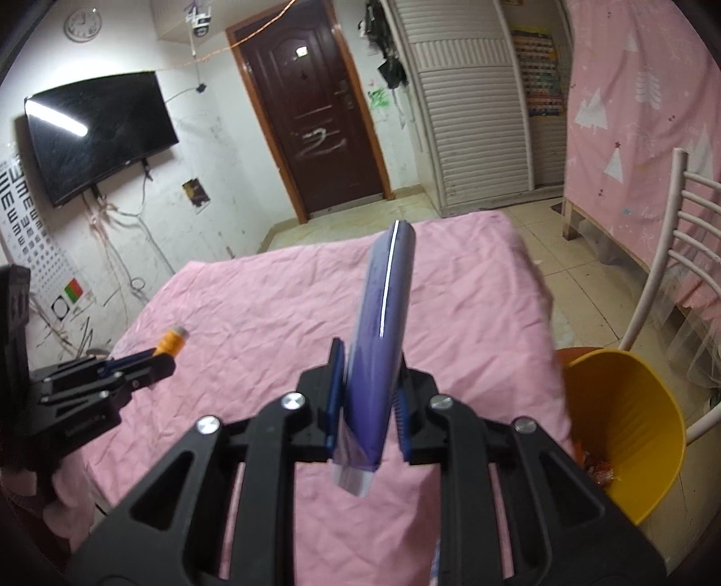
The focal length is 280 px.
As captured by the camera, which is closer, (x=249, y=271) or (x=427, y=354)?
(x=427, y=354)

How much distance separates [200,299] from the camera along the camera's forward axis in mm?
348

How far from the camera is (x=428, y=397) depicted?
0.08m

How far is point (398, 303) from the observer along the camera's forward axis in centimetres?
10.2

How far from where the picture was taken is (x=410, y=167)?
7.382 ft

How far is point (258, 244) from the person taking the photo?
7.306 ft

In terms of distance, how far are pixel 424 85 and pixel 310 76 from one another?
3.439 feet

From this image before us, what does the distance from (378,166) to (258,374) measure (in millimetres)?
2288

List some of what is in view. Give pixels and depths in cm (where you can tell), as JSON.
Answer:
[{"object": "yellow bin", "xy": [631, 415]}, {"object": "white chair", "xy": [655, 272]}, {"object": "flat purple box", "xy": [383, 325], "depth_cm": 9.6}, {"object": "wall television", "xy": [99, 131]}]

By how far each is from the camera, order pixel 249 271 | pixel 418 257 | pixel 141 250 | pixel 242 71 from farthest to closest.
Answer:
pixel 242 71 > pixel 141 250 > pixel 249 271 > pixel 418 257

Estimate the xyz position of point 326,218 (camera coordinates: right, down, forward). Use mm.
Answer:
(-352, -595, 2452)

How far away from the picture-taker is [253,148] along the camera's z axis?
208.3cm

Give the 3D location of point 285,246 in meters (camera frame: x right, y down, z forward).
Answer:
(-0.666, -0.319, 2.266)

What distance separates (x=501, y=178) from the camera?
5.511 ft

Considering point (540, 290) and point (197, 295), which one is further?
point (197, 295)

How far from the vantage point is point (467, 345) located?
0.18 m

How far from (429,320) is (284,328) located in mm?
134

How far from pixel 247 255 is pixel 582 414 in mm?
2168
